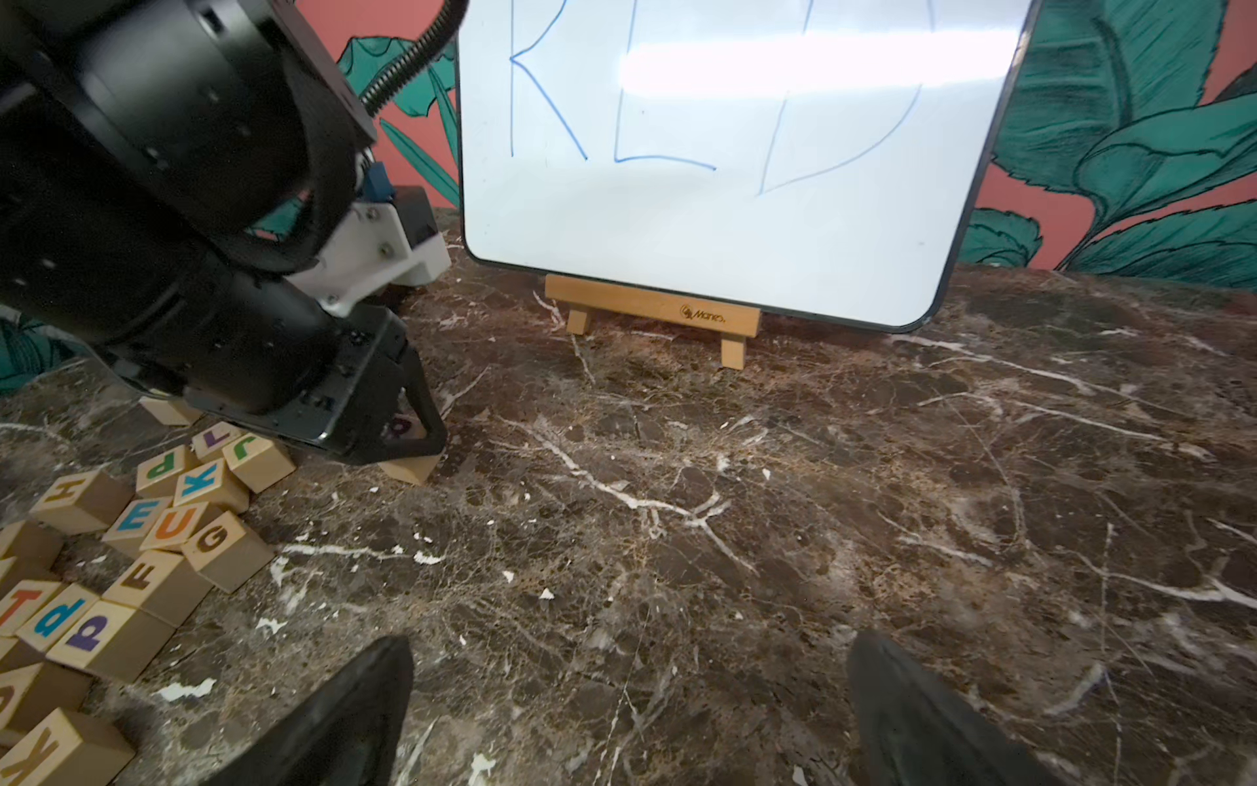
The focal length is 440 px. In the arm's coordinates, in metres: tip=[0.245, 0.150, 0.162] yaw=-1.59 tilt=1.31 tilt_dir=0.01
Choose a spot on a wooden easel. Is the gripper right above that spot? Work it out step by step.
Wooden easel: pixel (735, 320)
Where the gripper would land: below the image
Offset right in the image ≈ 0.079 m
Offset up in the image ≈ 0.269 m
Image right, in the arm's axes = (cos(yaw), sin(yaw)) = (cos(-1.59), sin(-1.59)) = (-0.019, -1.000)
Image up, in the arm's axes = (-sin(yaw), cos(yaw)) = (1.000, -0.019)
Move = offset right * image right + offset up * image up = 0.079 * (-0.019, -1.000) + 0.269 * (1.000, -0.019) = (0.267, -0.084) m
New position = tip + move = (0.245, 0.150) + (0.267, -0.084) = (0.512, 0.066) m
Distance to move = sqrt(0.267^2 + (-0.084)^2) = 0.280 m
Lined up (within 0.02 m)? 0.280 >= 0.02, so no
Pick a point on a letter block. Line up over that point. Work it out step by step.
Letter block: pixel (229, 552)
Where the gripper would land: below the image
Offset right in the image ≈ -0.258 m
Offset up in the image ≈ 0.107 m
Image right, in the arm's axes = (cos(yaw), sin(yaw)) = (cos(-1.59), sin(-1.59)) = (-0.019, -1.000)
Image up, in the arm's axes = (-sin(yaw), cos(yaw)) = (1.000, -0.019)
Move = offset right * image right + offset up * image up = -0.258 * (-0.019, -1.000) + 0.107 * (1.000, -0.019) = (0.112, 0.256) m
New position = tip + move = (0.245, 0.150) + (0.112, 0.256) = (0.357, 0.406) m
Distance to move = sqrt(0.112^2 + 0.256^2) = 0.279 m
Lined up to begin with (within 0.02 m)? 0.279 >= 0.02, so no
